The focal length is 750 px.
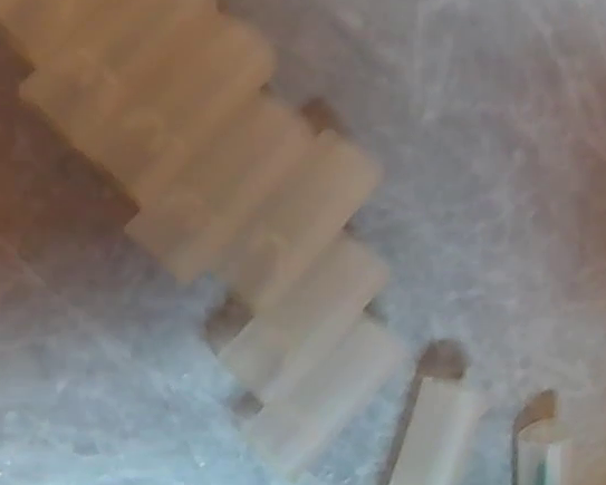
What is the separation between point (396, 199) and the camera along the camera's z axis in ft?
0.528

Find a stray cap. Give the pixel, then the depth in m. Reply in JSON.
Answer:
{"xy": [434, 436], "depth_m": 0.170}

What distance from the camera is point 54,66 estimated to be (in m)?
0.122

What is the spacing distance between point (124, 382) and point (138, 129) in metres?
0.049

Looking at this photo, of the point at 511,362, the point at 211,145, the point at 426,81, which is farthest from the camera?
the point at 511,362

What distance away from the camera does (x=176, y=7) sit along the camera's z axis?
0.128 m

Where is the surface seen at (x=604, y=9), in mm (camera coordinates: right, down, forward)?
(84, -60, 184)

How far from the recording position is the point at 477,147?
0.554 ft

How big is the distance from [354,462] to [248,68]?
0.296 ft

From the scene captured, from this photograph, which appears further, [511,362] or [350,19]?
[511,362]

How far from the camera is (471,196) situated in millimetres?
170

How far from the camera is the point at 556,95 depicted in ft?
0.586

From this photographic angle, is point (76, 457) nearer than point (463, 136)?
Yes

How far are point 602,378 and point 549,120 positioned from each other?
7.6cm

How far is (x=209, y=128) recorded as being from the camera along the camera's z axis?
0.440 feet

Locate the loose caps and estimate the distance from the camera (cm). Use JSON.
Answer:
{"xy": [151, 85], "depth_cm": 12.8}

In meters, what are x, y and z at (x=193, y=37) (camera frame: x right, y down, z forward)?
(-0.019, -0.036, 0.130)

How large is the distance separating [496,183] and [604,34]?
5.7 cm

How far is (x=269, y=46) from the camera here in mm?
143
